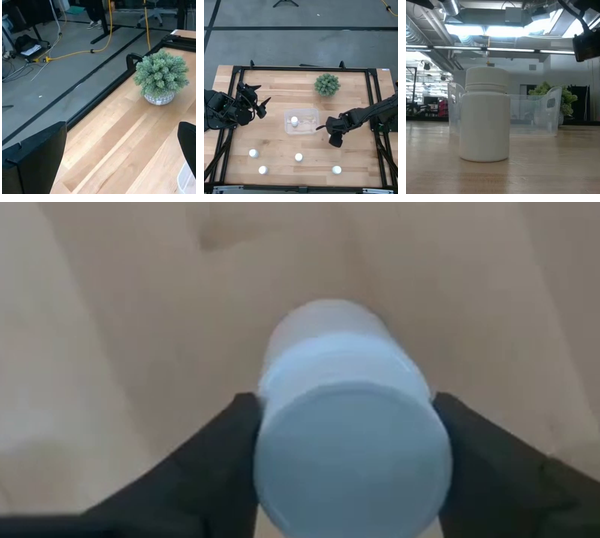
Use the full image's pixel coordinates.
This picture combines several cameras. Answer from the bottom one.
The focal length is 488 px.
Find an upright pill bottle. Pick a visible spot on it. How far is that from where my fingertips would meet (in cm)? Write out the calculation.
Where the fingertips would meet: at (340, 423), depth ≈ 10.9 cm
Upright pill bottle: at (348, 434), depth ≈ 8.5 cm
Forward = object depth - fingertip depth = 8.5 - 10.9 = -2.4 cm
Right of the fingertips ≈ -0.1 cm
Down from the fingertips ≈ -0.2 cm
Distance = sqrt(forward^2 + right^2 + down^2) = sqrt((-2.4)^2 + (-0.1)^2 + (-0.2)^2) = 2.4 cm
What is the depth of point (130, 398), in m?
0.178
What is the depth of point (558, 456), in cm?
15.5
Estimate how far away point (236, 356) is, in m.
0.168
